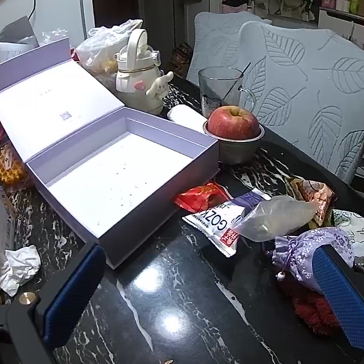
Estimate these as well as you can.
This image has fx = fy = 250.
am i right that the metal bowl located at [236, 152] is further from camera than the white bottle located at [141, 75]
1) Yes
2) No
-> 2
In terms of distance to the camera, which is greater: the lilac embroidered pouch located at [306, 247] or the point at [334, 90]?
1) the point at [334, 90]
2) the lilac embroidered pouch located at [306, 247]
-> 1
Is the point at [201, 331] nearer the camera than the padded chair located at [318, 99] is?
1) Yes
2) No
-> 1
